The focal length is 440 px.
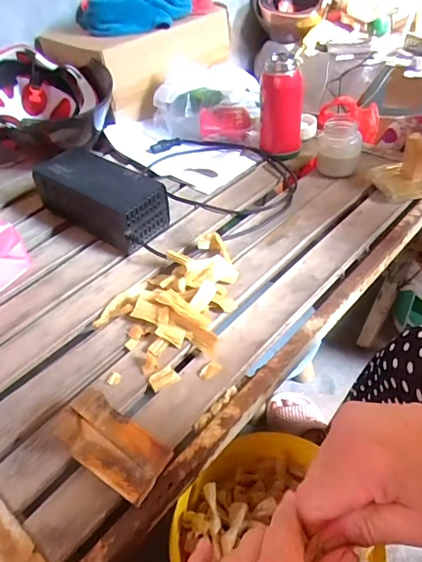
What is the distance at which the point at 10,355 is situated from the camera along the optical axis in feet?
1.888

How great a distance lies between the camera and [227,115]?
87.0cm

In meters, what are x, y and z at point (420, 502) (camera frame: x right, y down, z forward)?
(0.106, 0.112, 0.221)

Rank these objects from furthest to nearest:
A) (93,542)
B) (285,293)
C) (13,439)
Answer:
(285,293), (13,439), (93,542)

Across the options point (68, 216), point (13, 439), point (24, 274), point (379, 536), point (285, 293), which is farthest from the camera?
point (68, 216)

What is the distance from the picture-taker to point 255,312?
597 millimetres

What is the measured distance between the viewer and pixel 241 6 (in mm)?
1234

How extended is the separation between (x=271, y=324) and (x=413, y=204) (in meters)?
0.358

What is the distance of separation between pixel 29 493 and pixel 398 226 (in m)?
0.632

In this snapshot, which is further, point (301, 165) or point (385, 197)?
point (301, 165)

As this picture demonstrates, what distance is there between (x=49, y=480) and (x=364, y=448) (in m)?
0.362

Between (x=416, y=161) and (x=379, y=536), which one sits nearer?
(x=379, y=536)

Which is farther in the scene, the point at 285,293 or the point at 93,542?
the point at 285,293

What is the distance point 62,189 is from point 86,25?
513mm

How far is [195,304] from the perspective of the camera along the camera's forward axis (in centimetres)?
60.6

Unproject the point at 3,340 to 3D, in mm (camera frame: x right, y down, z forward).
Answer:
(-284, 81, 598)

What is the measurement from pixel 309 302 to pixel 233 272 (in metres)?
0.120

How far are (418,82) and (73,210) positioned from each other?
2.966 feet

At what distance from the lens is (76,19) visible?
38.86 inches

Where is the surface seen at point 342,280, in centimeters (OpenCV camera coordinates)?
(19.1, -0.1, 63.5)

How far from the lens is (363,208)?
72.7 cm

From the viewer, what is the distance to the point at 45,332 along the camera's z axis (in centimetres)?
60.0

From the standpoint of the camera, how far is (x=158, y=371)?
21.07 inches
